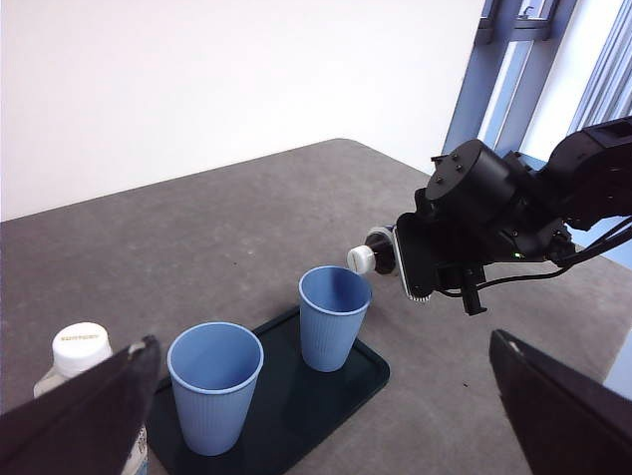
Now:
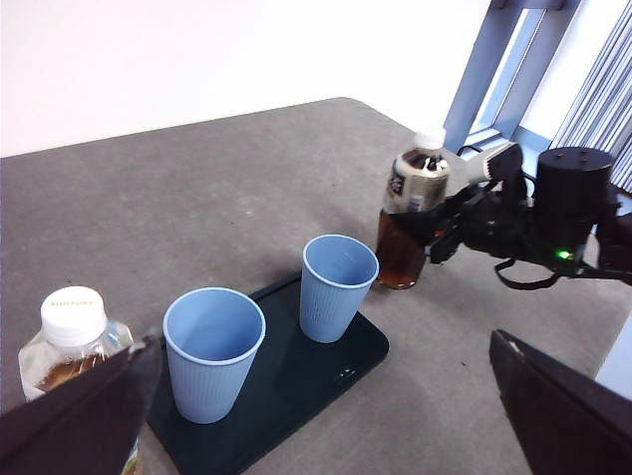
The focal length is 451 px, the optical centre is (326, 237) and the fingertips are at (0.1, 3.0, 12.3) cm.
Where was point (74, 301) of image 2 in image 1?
[81, 335]
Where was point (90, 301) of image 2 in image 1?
[96, 335]
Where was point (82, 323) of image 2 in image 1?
[89, 354]
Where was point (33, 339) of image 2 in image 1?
[47, 374]
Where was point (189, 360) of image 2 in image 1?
[193, 391]
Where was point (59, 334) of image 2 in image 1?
[69, 365]
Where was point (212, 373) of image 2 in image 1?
[215, 402]
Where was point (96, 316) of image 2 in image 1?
[101, 348]
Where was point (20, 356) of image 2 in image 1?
[35, 390]
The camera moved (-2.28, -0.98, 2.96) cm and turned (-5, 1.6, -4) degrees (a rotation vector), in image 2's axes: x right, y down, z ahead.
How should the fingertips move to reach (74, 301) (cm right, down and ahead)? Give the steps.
In image 1: (81, 335)
Lens distortion: small
Corrected for the turn = (81, 335) rotated by (5, -1.6, 4) degrees = (63, 278)
Shift in y = 278 − 301 = -23 px
Pixels from centre = 278 − 237 = 41 px
Depth = (focal length × move down − pixels from centre × move ahead) ÷ shift = (451 × (-0.98) − 41 × 2.96) ÷ (-23) = (-441.98 − 121.36) ÷ (-23) = -563.34 ÷ (-23) = 24.5 cm
Right of the camera = (x − centre x) × depth ÷ focal length = (74 − 326) × 24.5 ÷ 451 = -13.7 cm
Down from the camera = (y − centre y) × depth ÷ focal length = (301 − 237) × 24.5 ÷ 451 = 3.5 cm
From the fingertips = (right, down, depth) − fingertips = (-13.7, 3.5, 24.5) − (0.1, 3.0, 12.3) = (-13.8, 0.5, 12.2) cm
Between the fingers? no
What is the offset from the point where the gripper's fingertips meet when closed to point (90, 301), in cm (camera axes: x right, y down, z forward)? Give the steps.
In image 1: (96, 335)
Lens distortion: small
Corrected for the turn = (96, 335) rotated by (5, -1.6, 4) degrees = (78, 279)
Shift in y = 279 − 301 = -22 px
Pixels from centre = 279 − 237 = 42 px
Depth = (focal length × move down − pixels from centre × move ahead) ÷ shift = (451 × (-0.98) − 42 × 2.96) ÷ (-22) = (-441.98 − 124.32) ÷ (-22) = -566.3 ÷ (-22) = 25.7 cm
Right of the camera ≈ -13.3 cm
Down from the camera ≈ 3.6 cm
From the fingertips = (right, down, depth) − fingertips = (-13.3, 3.6, 25.7) − (0.1, 3.0, 12.3) = (-13.4, 0.6, 13.4) cm
Between the fingers? no
